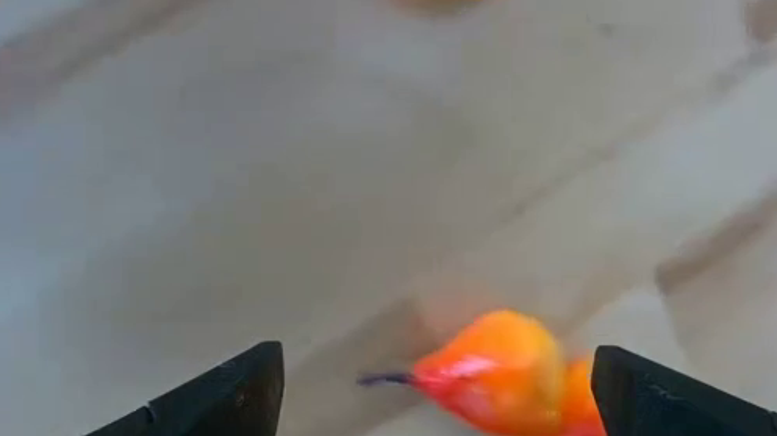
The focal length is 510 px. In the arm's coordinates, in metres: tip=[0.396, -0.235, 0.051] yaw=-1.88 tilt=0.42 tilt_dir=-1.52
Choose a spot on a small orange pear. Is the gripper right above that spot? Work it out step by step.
Small orange pear: pixel (502, 374)
Where the gripper would land: (385, 334)
Gap right in the image ≈ 0.019 m
Gap up in the image ≈ -0.004 m
Image right, in the arm's axes = (cos(yaw), sin(yaw)) = (cos(-1.88), sin(-1.88)) = (-0.304, -0.953)
Image up, in the arm's axes = (-sin(yaw), cos(yaw)) = (0.953, -0.304)
Move = gap right × image right + gap up × image up = 0.019 × (-0.304, -0.953) + (-0.004) × (0.953, -0.304) = (-0.010, -0.017) m
New position = tip + move = (0.396, -0.235) + (-0.010, -0.017) = (0.386, -0.252) m
Length of the move = √((-0.010)² + (-0.017)²) = 0.01972 m
Lined up (within 0.02 m)? 0.01972 < 0.02, so yes
